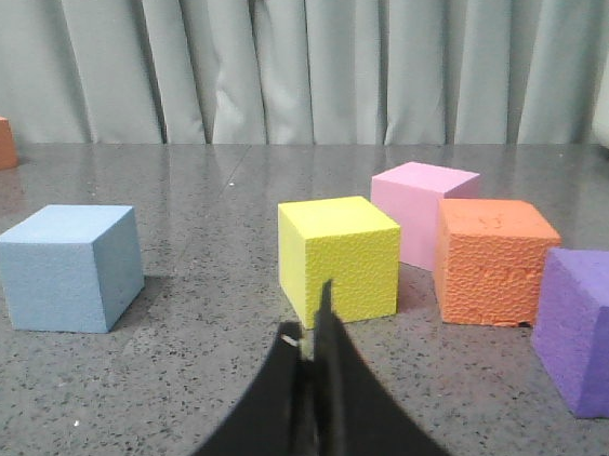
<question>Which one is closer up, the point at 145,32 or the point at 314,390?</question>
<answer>the point at 314,390</answer>
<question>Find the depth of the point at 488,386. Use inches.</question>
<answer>approximately 10.7 inches</answer>
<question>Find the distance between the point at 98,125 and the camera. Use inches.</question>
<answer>approximately 30.5 inches</answer>
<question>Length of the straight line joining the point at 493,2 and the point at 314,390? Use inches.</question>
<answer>approximately 28.1 inches</answer>
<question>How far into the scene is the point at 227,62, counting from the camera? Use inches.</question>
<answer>approximately 28.9 inches</answer>
